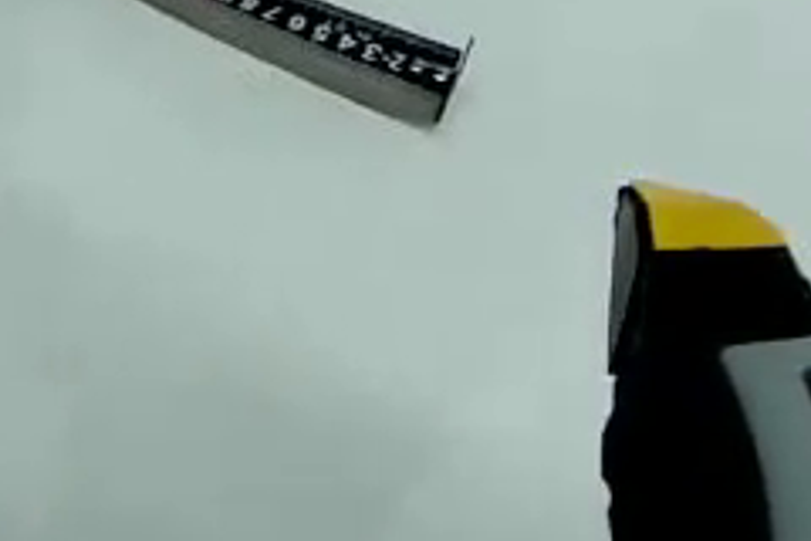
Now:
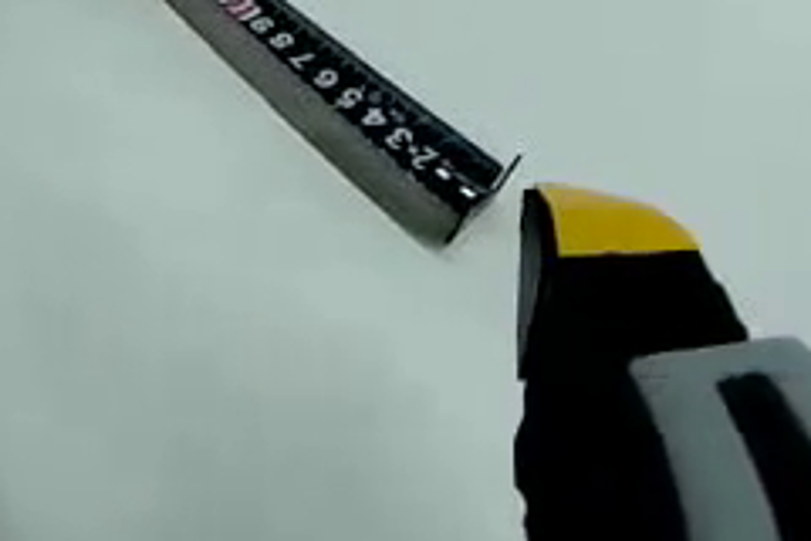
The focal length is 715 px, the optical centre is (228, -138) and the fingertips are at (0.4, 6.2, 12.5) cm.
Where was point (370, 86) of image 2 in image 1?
[334, 19]
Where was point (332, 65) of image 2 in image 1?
[298, 11]
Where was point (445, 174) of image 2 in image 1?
[418, 68]
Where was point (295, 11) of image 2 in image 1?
out of view
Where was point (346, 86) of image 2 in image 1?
[315, 24]
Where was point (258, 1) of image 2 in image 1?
out of view
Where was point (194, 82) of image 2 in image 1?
[176, 59]
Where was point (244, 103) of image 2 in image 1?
[229, 62]
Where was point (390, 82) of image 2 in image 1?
[349, 12]
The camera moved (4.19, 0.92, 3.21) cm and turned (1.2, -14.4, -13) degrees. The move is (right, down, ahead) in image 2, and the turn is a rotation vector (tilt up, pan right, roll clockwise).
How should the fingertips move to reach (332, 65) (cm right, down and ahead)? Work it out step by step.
Match in image 1: (298, 11)
Lens distortion: small
Corrected for the turn = (298, 11) rotated by (-1.2, 14.4, 13) degrees = (447, 69)
Disparity in x = 447 - 332 = 115 px
Pixels from centre = 447 - 228 = 219 px
Depth = (focal length * move right - pixels from centre * move ahead) / disparity = (715 * 4.19 - 219 * 3.21) / 115 = (2995.85 - 702.99) / 115 = 2292.86 / 115 = 19.9 cm
Right of the camera: about 3.0 cm
Down from the camera: about 5.9 cm
Offset = (right, down, depth) - fingertips = (3.0, 5.9, 19.9) - (0.4, 6.2, 12.5) = (2.6, -0.3, 7.4) cm
Is that point where the fingertips would close? no
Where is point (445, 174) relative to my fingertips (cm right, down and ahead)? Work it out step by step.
Match in image 1: (418, 68)
Lens distortion: too large to triangulate
Estimated depth: about 17.6 cm
Right of the camera: about 5.9 cm
Down from the camera: about 8.5 cm
Offset = (right, down, depth) - fingertips = (5.9, 8.5, 17.6) - (0.4, 6.2, 12.5) = (5.5, 2.3, 5.1) cm
Is that point where the fingertips would close? no
